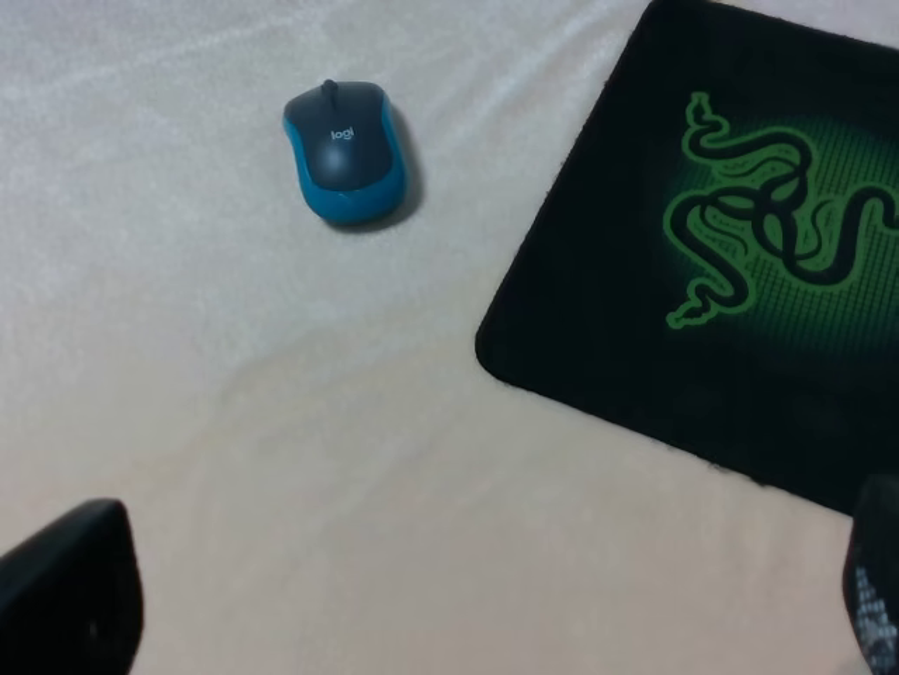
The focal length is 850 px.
The mouse at pixel (339, 125) less wide than 2 centimetres?
a. No b. Yes
a
How far from the camera would you say the mouse at pixel (339, 125) is?
a. 41.8 centimetres b. 63.6 centimetres
a
